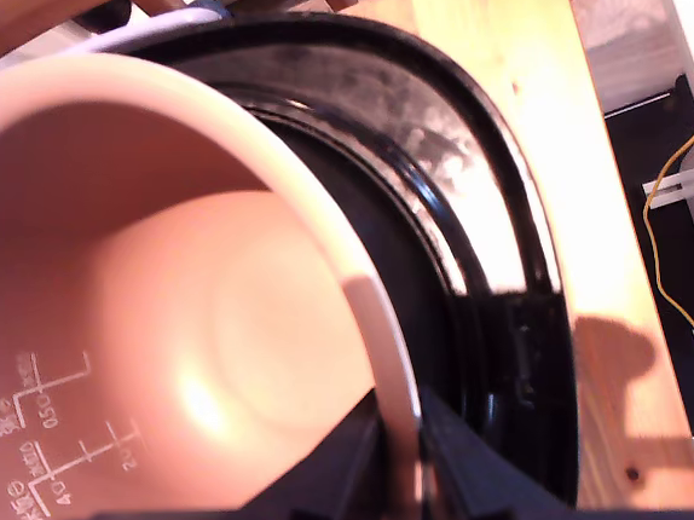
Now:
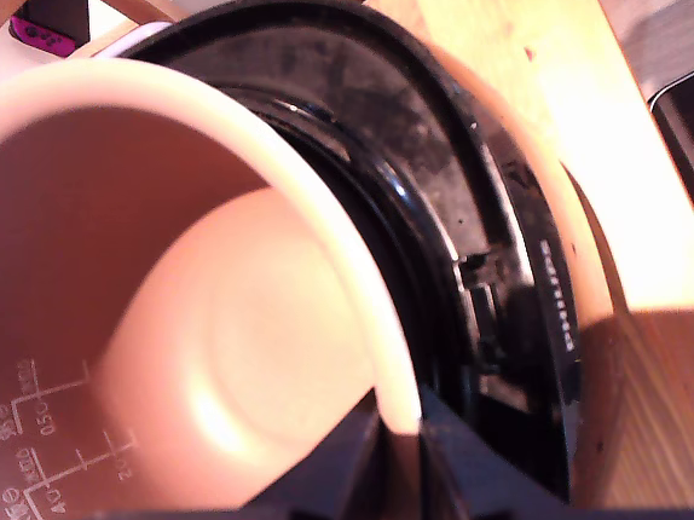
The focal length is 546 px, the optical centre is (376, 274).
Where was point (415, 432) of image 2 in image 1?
moved
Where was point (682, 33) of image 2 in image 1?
[611, 71]
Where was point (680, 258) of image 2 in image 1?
[623, 295]
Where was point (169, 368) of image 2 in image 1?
[183, 364]
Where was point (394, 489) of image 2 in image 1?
moved
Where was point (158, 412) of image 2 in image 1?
[167, 408]
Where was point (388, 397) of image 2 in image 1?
moved
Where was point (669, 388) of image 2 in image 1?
[599, 408]
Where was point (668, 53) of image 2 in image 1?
[596, 88]
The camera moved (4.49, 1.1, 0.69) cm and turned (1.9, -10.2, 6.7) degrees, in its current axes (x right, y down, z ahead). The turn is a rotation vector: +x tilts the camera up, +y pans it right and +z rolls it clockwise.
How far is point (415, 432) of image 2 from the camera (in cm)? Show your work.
Match in image 1: it moved, so can't triangulate
Estimated depth ≈ 11.0 cm
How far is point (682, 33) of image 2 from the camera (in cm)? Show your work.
Match in image 1: (611, 71)
Lens distortion: small
With the camera's turn undone = (611, 71) rotated by (-1.9, 10.2, -6.7) degrees = (705, 39)
Shift in x = 705 - 682 = 23 px
Pixels from centre = 705 - 376 = 329 px
Depth = (focal length × move right - pixels from centre × move ahead) / shift = (546 × 4.49 - 329 × 0.69) / 23 = (2451.54 - 227.01) / 23 = 2224.53 / 23 = 96.7 cm
